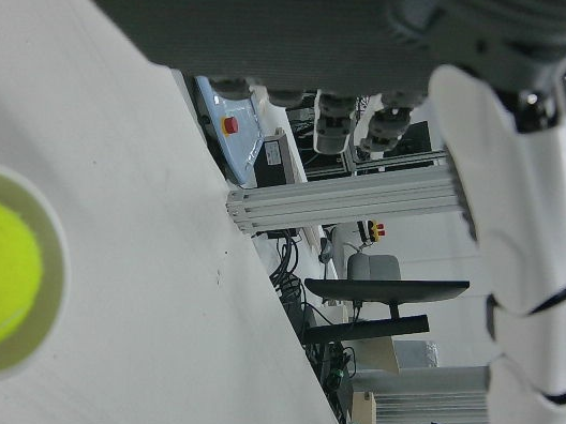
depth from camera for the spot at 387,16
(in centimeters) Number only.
7.8
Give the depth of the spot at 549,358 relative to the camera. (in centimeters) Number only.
9.0
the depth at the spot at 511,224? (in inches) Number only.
3.2
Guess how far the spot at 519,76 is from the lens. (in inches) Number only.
2.8
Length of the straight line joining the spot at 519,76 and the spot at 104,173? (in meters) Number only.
0.425
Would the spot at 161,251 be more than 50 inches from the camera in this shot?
no
